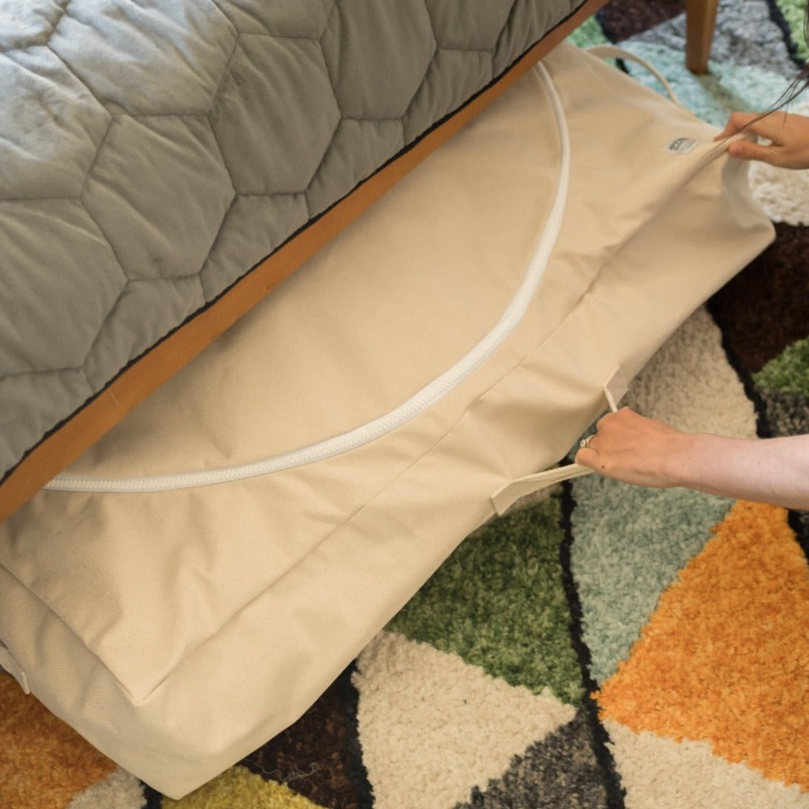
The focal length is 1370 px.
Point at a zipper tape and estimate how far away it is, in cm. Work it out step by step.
Position in the image: (405, 407)
Edge pixels: (49, 490), (567, 196)
Size in pixels = √((567 - 49)² + (490 - 196)²) = 596 px
Real size ≈ 55.0 cm
Distance = focal length × real size / size in pixels = 1370 × 55.0 / 596 = 126.4 cm
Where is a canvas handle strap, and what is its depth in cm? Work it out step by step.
Position in the image: (556, 472)
Edge pixels: (501, 514), (627, 386)
Size in pixels = √((627 - 501)² + (514 - 386)²) = 180 px
Real size ≈ 17.3 cm
Distance = focal length × real size / size in pixels = 1370 × 17.3 / 180 = 131.7 cm
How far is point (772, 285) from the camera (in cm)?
154.7
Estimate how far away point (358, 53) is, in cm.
119.6
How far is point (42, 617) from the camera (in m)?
1.23
